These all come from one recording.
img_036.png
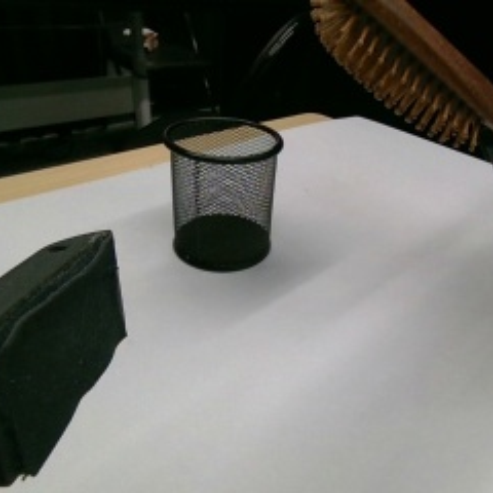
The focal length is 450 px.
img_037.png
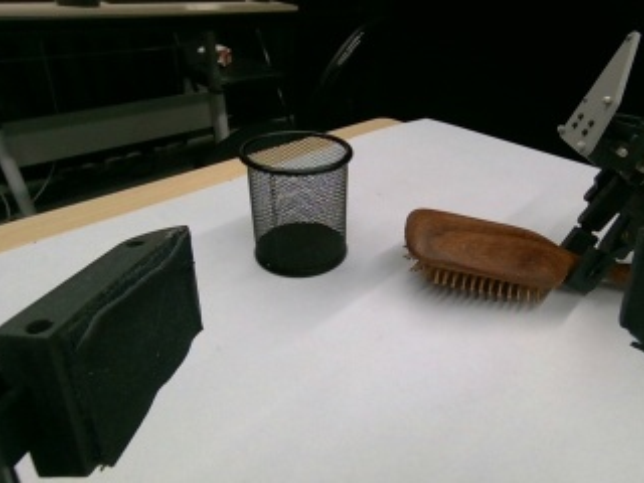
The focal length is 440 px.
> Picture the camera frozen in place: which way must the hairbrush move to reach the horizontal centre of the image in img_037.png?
left
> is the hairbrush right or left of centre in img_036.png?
right
